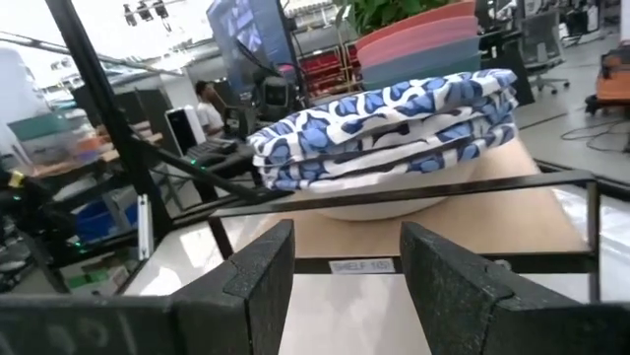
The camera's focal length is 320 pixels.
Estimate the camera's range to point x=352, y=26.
Around 598 mm.
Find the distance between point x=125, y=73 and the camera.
Depth: 4389 mm.
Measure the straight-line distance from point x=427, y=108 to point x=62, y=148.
Best guess: 2621 mm.
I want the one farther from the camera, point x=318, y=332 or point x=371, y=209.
That would be point x=318, y=332.
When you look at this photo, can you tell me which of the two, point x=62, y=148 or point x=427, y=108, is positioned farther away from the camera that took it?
Point x=62, y=148 is more distant.
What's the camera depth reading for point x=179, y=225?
I'd say 822 mm.
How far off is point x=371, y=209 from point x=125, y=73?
roughly 5228 mm
